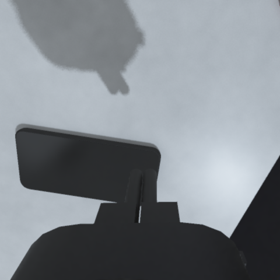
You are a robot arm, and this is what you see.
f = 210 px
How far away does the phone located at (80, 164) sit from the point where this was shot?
About 9.5 inches.
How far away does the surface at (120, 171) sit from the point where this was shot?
About 9.5 inches.
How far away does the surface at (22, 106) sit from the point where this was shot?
About 9.2 inches.
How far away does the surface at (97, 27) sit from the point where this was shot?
About 7.7 inches.
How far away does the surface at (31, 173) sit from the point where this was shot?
About 10.0 inches.
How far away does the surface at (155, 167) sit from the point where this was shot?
About 9.2 inches.
